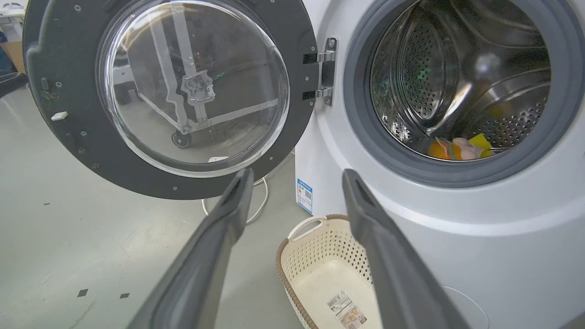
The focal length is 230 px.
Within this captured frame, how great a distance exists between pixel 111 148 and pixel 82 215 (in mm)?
670

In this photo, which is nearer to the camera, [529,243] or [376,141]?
[529,243]

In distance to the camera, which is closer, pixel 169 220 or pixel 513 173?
pixel 513 173

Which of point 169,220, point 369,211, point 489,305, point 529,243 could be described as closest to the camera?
point 369,211

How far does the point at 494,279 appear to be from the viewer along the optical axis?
355 millimetres

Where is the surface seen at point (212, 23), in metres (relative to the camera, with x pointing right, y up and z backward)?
(-0.113, 0.199, -0.316)

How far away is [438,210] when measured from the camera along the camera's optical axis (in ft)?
1.344

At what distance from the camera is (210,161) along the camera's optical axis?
403 millimetres

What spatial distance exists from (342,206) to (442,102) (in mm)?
452

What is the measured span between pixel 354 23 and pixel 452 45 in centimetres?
38.1

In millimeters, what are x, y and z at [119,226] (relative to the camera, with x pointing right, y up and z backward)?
(-590, -222, -752)

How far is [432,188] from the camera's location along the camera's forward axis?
1.333ft

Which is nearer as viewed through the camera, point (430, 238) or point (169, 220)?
point (430, 238)

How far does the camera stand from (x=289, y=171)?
1002 mm

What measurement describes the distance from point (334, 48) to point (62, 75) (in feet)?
1.477

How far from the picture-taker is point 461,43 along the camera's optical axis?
57.9 centimetres

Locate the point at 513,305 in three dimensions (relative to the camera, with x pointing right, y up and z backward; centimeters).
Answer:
(36.8, -23.7, -34.3)

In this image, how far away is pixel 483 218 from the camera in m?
0.353

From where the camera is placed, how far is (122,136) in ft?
1.130

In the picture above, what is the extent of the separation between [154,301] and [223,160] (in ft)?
1.206

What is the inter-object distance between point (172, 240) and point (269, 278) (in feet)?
1.138

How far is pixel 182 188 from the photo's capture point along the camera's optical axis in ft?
1.494

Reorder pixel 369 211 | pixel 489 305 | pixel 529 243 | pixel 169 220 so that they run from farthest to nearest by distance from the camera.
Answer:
pixel 169 220, pixel 489 305, pixel 529 243, pixel 369 211
